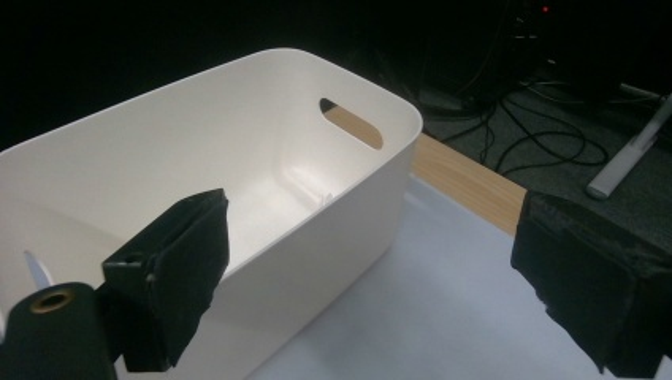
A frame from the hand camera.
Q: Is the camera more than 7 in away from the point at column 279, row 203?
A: Yes.
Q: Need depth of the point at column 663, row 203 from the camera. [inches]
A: 47.5 in.
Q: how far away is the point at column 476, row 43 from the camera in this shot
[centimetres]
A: 129.6 cm.
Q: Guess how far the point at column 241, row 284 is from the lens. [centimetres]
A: 17.1 cm.
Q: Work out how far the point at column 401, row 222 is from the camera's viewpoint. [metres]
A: 0.363 m.
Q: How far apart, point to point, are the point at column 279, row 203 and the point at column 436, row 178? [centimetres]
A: 20.2 cm.
